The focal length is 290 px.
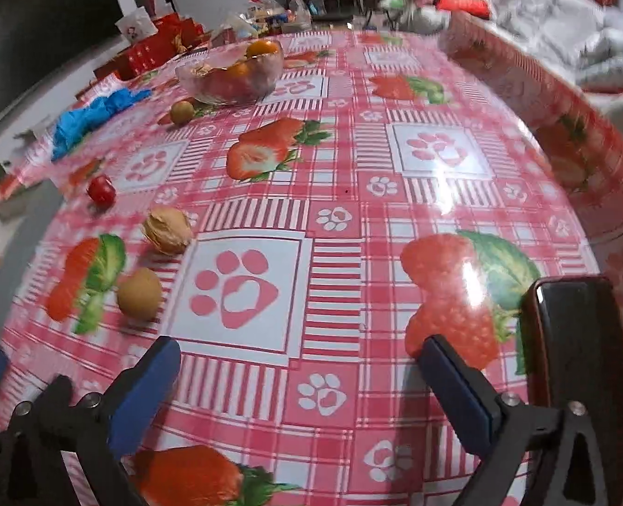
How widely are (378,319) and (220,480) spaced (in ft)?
0.33

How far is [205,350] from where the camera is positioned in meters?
0.12

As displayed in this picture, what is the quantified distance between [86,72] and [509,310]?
2.80m

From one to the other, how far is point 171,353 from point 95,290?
0.10 metres

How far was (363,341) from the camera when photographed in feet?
0.39

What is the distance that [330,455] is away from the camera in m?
0.09

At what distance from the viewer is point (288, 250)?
0.496 feet

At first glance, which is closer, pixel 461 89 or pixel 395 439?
pixel 395 439

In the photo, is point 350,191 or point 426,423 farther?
point 350,191

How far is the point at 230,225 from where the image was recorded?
0.17 m

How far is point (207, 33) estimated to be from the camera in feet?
6.90

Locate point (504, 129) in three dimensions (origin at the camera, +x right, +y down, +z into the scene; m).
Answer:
(0.182, -0.116, 0.204)

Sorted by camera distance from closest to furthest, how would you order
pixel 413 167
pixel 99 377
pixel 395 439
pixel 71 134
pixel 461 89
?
pixel 395 439 → pixel 99 377 → pixel 413 167 → pixel 461 89 → pixel 71 134

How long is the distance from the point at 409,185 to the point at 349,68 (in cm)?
23.5

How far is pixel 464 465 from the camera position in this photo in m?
0.08

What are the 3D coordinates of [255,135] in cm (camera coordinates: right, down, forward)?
(-4.7, -10.0, 22.5)

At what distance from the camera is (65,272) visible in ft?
0.54

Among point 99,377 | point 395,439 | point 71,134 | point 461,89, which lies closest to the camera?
point 395,439

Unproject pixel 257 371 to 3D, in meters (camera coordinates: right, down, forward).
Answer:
(-0.023, 0.052, 0.115)

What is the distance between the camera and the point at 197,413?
105 mm

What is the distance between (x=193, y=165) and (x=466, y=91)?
300mm

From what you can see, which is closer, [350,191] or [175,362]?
[175,362]

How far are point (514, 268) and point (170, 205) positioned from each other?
0.742ft
